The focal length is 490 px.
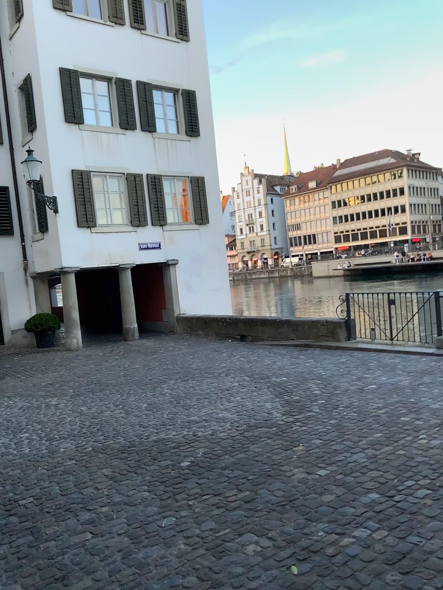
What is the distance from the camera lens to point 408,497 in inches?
122

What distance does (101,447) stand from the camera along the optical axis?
4676 mm

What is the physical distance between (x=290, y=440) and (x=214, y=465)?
815mm

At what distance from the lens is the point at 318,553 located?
2.60 m

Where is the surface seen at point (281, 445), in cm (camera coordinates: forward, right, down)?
(431, 54, 138)

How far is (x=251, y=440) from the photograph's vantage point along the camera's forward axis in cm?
449

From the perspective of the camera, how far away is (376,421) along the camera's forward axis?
468 centimetres

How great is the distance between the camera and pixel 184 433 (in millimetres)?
4848

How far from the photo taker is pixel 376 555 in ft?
8.32

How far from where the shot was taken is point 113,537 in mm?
2984

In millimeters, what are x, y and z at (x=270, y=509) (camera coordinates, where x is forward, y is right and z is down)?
(3135, 316, 1414)

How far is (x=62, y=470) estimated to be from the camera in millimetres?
4176

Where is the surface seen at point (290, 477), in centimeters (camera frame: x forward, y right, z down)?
(361, 52, 139)

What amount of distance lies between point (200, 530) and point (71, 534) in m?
0.82
